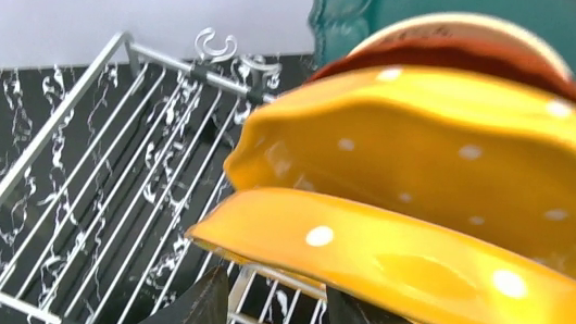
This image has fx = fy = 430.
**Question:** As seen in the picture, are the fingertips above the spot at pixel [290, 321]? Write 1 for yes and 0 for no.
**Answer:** 1

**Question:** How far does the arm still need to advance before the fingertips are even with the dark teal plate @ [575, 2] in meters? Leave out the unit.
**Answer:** 0.136

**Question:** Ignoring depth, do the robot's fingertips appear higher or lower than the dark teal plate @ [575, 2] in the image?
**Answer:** lower

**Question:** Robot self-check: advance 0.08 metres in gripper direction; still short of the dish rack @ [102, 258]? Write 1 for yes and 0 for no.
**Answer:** 1

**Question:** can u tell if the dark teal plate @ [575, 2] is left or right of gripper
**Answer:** right

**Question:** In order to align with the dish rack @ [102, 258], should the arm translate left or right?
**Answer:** left

